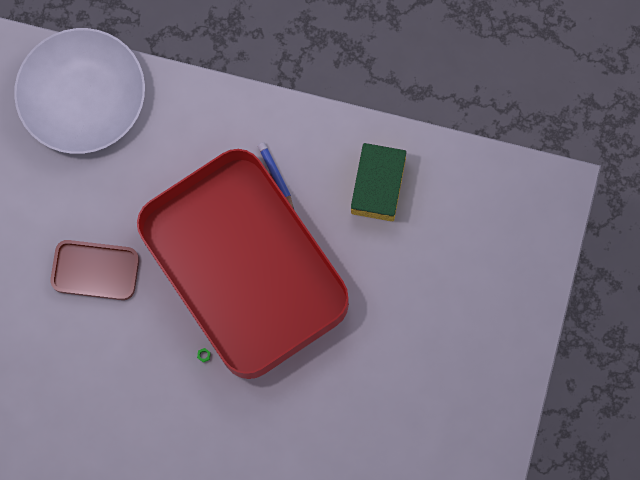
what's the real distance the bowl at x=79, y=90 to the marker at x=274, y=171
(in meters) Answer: 0.3 metres
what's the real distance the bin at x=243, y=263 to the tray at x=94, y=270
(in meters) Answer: 0.2 metres
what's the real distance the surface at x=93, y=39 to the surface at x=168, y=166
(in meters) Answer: 0.2 metres
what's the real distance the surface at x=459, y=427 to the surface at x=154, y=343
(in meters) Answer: 0.4 metres
